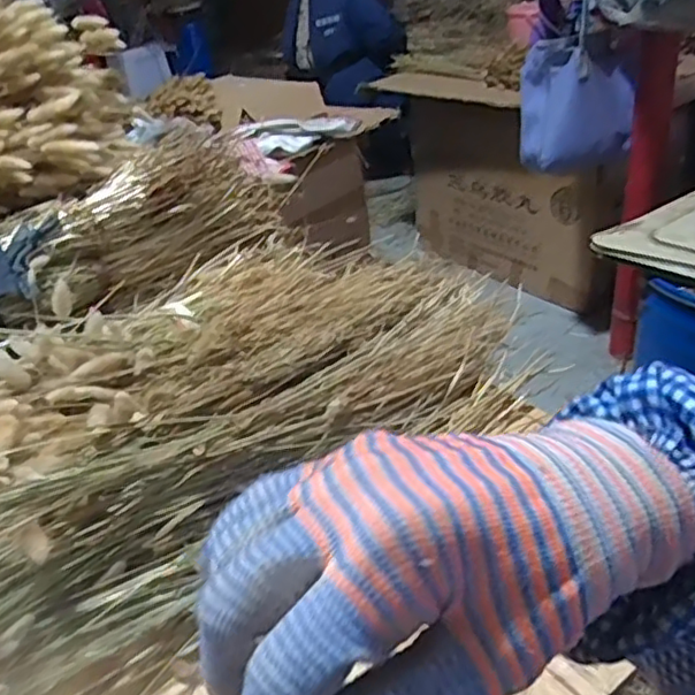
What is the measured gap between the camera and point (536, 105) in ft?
5.09

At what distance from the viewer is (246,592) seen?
175 millimetres

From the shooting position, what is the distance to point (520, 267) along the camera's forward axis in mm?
2173

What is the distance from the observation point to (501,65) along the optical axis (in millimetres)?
2018

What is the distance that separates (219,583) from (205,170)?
2.789ft

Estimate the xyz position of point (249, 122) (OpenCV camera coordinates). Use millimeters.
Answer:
(-237, -542, 1729)

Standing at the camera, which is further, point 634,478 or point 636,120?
point 636,120

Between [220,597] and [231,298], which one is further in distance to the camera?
[231,298]

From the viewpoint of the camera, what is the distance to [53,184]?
93.2 cm

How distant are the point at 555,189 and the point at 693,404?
72.66 inches

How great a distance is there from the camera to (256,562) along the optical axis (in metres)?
0.18

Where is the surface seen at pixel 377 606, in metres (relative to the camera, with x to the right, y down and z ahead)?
(0.007, 0.060, 0.161)

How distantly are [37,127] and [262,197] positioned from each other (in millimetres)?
304

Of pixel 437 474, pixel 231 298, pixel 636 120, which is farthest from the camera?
pixel 636 120

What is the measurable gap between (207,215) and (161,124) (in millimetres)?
850

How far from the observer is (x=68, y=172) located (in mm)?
924

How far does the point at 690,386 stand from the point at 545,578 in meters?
0.10

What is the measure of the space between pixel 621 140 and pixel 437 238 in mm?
1006

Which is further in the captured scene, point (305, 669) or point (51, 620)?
point (51, 620)

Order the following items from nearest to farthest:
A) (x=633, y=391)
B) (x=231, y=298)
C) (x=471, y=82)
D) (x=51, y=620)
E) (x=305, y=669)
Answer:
(x=305, y=669)
(x=633, y=391)
(x=51, y=620)
(x=231, y=298)
(x=471, y=82)

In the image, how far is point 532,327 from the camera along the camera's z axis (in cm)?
201.8

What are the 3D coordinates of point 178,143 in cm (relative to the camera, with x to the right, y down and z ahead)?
(-22.2, -26.8, 94.3)

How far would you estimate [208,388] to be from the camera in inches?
26.48
